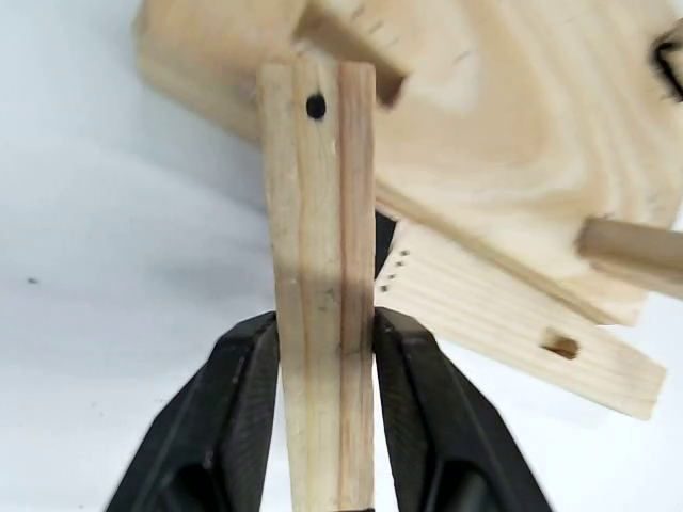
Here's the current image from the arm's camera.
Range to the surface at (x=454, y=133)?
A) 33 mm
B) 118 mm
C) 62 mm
B) 118 mm
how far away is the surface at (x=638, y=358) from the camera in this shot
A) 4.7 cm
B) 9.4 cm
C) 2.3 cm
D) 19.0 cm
D) 19.0 cm
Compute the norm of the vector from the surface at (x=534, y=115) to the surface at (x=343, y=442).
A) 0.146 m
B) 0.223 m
A) 0.146 m
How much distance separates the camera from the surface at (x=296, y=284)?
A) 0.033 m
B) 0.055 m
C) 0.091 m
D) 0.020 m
C) 0.091 m
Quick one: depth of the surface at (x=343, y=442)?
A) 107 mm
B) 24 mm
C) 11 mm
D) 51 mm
A) 107 mm
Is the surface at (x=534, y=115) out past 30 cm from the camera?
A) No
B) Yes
A) No
